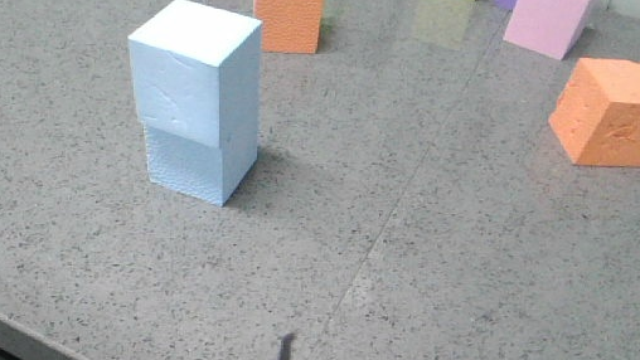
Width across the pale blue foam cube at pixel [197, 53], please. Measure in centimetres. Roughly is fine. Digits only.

8

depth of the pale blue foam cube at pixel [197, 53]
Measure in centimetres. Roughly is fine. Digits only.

36

